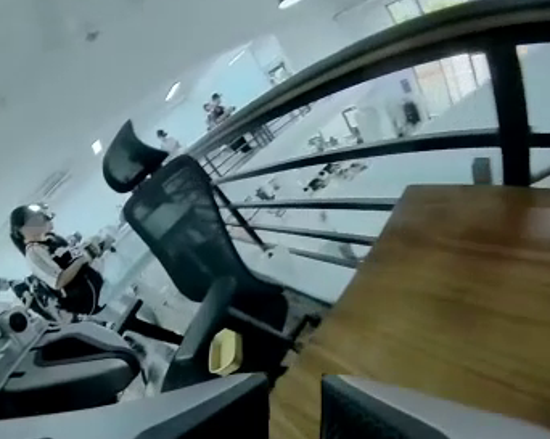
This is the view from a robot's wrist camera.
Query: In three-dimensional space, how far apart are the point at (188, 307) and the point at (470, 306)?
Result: approximately 226.5 cm
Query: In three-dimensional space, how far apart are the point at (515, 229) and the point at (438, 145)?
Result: approximately 25.4 cm
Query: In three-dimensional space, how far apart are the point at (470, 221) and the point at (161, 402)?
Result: approximately 44.2 cm
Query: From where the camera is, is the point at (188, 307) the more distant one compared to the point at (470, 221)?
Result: yes
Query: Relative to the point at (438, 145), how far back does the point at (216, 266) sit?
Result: approximately 41.8 cm
